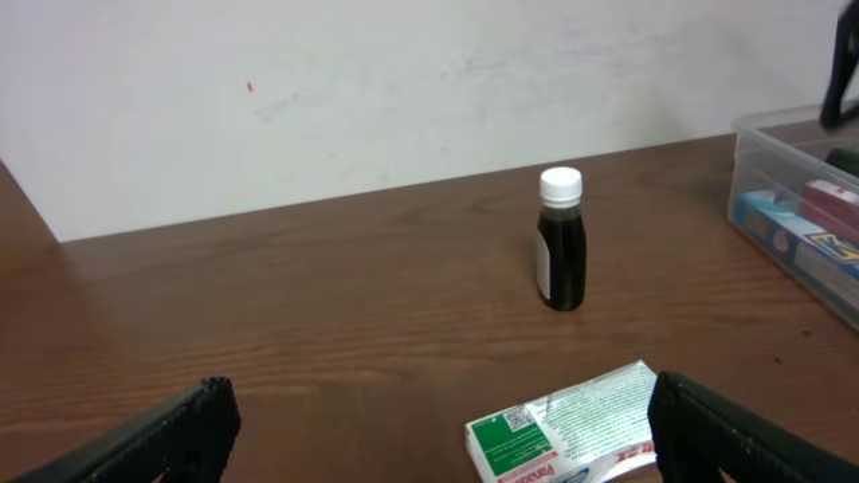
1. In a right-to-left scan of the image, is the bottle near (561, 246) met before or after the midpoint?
before
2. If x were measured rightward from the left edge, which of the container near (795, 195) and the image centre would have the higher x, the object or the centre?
the object
